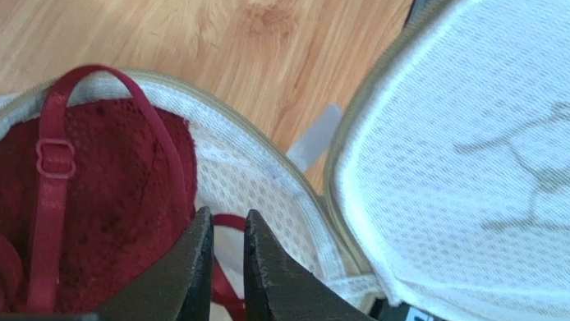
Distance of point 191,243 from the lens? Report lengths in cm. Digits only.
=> 11
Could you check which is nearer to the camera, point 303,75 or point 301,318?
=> point 301,318
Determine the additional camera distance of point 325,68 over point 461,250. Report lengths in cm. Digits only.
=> 19
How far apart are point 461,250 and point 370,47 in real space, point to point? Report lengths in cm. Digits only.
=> 25
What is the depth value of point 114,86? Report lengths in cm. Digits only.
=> 17
